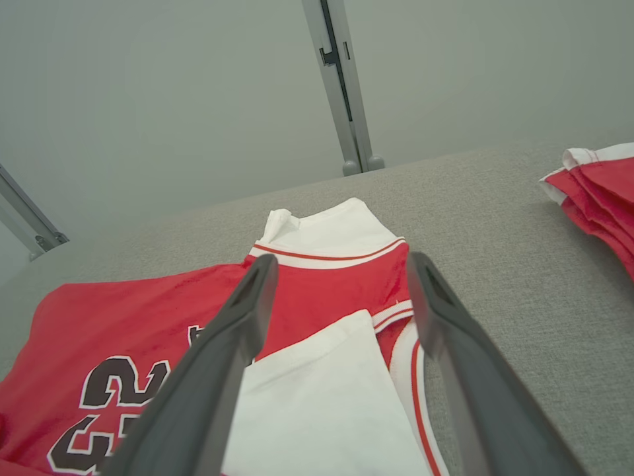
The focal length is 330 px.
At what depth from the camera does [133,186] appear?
0.962 m

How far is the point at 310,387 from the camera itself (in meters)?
0.220

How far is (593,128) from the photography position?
16.02 inches

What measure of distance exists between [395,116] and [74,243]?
71.2 centimetres

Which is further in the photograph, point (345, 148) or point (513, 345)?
point (345, 148)

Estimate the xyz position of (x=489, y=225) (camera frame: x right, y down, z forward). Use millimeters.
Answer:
(163, -12, 301)

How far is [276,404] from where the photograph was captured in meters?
0.220

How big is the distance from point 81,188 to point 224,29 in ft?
2.143

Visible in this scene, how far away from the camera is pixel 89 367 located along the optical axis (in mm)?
299

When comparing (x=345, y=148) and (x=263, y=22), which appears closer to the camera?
(x=263, y=22)

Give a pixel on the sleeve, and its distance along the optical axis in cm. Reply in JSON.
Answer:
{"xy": [331, 397], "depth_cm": 20.8}

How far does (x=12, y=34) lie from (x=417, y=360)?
3.600ft

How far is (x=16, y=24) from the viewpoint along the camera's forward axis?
0.726m

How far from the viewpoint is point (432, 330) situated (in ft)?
0.270

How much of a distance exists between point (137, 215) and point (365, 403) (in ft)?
3.356

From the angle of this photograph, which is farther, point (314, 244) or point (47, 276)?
point (47, 276)

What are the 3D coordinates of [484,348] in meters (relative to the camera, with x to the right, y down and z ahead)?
(0.038, 0.025, 0.071)

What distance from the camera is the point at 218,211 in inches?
19.95
